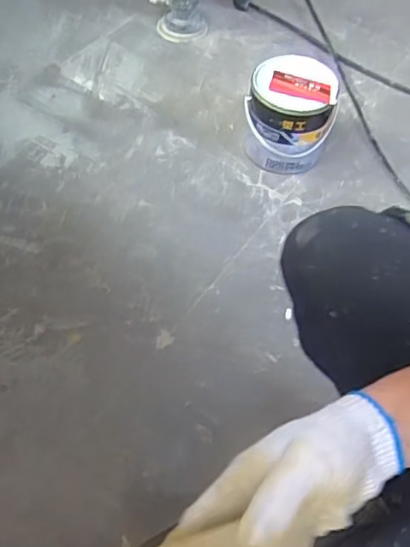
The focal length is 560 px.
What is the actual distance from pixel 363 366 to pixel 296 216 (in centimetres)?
53.0

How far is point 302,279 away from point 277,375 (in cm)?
33.6

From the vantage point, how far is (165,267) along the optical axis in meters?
0.979

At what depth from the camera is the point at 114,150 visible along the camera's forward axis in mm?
1106

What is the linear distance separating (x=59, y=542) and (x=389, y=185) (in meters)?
0.819

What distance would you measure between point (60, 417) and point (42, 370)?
8.1cm

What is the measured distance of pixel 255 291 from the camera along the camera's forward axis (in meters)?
0.959

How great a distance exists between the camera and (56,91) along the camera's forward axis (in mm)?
1225

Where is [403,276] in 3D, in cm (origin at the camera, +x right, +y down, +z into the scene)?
(19.0, 0.3, 53.5)

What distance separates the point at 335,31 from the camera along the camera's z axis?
1354mm

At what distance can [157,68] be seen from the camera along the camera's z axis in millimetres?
1280

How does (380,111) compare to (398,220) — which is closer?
(398,220)

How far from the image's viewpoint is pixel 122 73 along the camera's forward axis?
125.2cm

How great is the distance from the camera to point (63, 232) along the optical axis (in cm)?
100.2

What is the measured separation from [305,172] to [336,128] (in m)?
0.153

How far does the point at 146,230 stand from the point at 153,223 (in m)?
0.019

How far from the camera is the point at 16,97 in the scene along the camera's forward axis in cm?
119.2

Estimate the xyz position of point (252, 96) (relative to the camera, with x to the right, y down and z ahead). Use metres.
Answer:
(0.086, -0.320, 1.004)

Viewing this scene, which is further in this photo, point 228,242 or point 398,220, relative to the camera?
point 228,242

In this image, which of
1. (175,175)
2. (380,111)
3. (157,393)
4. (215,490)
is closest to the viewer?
(215,490)

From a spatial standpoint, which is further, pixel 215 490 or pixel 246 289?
pixel 246 289

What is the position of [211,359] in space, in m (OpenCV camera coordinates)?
(0.011, 0.134, 0.886)

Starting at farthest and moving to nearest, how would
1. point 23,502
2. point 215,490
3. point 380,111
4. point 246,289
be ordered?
1. point 380,111
2. point 246,289
3. point 23,502
4. point 215,490
